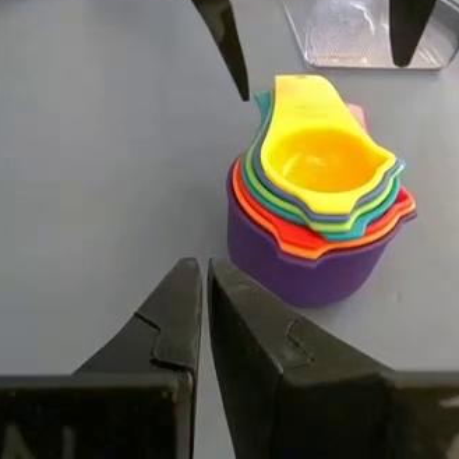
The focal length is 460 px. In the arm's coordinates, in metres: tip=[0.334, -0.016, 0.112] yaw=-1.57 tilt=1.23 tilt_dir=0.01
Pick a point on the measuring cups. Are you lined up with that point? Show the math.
Measuring cups: pixel (321, 208)
Where the gripper would land if lowered vertically: below the image
Gap right in the image ≈ 0.050 m
Gap up in the image ≈ 0.073 m
Image right, in the arm's axes = (cos(yaw), sin(yaw)) = (cos(-1.57), sin(-1.57)) = (0.001, -1.000)
Image up, in the arm's axes = (-sin(yaw), cos(yaw)) = (1.000, 0.001)
Move = gap right · image right + gap up · image up = 0.050 · (0.001, -1.000) + 0.073 · (1.000, 0.001) = (0.073, -0.050) m
Goal = tip + move = (0.334, -0.016) + (0.073, -0.050) = (0.407, -0.066) m
Distance to move = √(0.073² + (-0.050)²) = 0.088 m
Lined up (within 0.02 m)? 0.088 ≥ 0.02, so no
